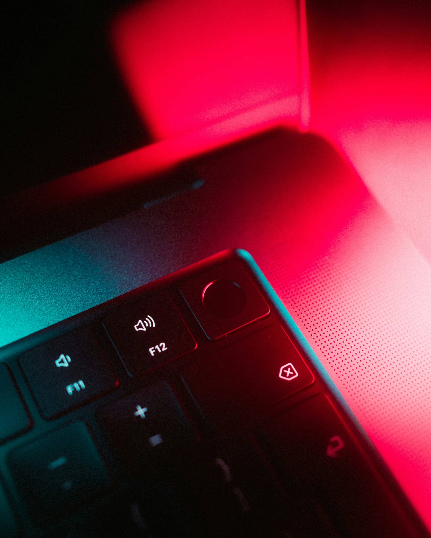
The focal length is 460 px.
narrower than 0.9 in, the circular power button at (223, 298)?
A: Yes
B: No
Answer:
A: Yes
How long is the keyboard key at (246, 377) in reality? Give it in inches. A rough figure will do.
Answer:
1 in.
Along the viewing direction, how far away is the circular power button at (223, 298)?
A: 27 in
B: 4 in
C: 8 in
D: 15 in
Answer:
B: 4 in
